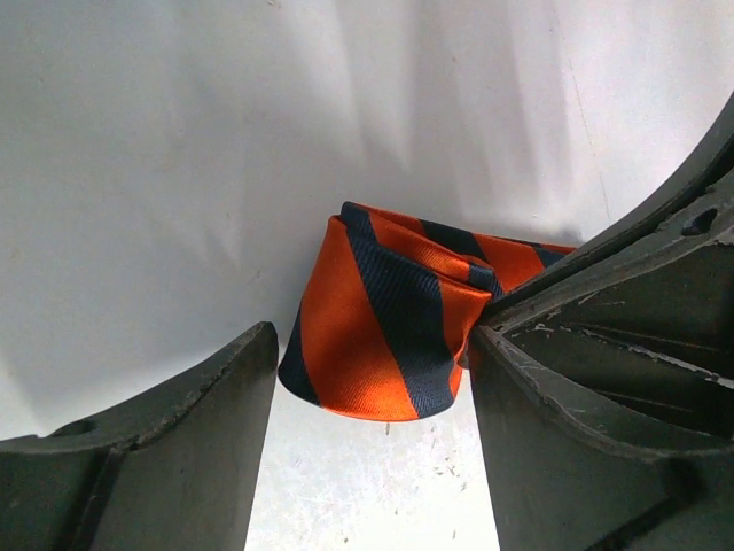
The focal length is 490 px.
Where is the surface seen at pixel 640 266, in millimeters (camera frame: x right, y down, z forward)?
(69, -2, 123)

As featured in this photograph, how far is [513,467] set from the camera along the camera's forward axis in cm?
10.1

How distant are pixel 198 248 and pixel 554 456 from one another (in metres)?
0.109

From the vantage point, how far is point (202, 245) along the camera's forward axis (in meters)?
0.144

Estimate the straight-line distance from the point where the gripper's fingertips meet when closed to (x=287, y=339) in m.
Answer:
0.028

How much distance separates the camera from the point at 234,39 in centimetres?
14.5

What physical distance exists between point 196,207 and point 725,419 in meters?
0.154

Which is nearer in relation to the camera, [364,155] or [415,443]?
[364,155]

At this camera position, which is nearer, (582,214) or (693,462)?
(693,462)

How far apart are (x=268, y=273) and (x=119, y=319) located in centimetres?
4.4

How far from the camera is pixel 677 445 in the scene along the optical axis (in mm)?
60

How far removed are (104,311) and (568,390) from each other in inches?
4.58

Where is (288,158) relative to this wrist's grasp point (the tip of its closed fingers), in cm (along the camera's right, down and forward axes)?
(-2.5, -5.5, 0.6)

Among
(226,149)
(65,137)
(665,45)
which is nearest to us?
(65,137)

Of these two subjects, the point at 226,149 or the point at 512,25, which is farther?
the point at 512,25

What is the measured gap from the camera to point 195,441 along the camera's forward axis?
84 millimetres

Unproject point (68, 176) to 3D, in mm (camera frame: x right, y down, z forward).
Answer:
(-76, -25, 126)

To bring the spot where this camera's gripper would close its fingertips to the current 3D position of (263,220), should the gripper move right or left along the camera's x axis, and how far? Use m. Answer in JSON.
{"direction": "left", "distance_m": 0.032}

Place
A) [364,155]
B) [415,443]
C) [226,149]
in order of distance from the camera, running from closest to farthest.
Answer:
[226,149], [364,155], [415,443]

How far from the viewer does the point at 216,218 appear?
0.478ft

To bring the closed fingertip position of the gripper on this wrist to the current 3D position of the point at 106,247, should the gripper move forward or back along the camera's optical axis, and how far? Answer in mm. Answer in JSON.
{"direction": "back", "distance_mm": 18}

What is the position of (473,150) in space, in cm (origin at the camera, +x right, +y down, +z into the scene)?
(4.2, -4.9, 19.4)

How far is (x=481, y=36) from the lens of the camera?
0.630 feet

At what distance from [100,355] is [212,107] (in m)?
0.076

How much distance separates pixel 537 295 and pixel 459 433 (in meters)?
0.082

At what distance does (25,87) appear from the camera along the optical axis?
0.120 m

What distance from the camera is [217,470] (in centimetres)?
9.6
